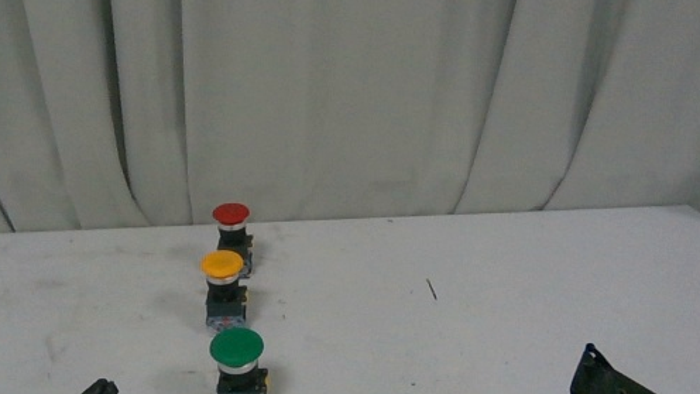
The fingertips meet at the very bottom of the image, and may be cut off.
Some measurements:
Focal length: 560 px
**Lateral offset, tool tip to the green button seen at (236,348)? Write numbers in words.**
left four centimetres

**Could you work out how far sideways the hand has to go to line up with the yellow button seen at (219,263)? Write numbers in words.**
left six centimetres

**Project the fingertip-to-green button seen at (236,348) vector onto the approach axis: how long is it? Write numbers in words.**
twenty-three centimetres

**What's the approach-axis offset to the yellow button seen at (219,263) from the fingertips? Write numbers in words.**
thirty-four centimetres

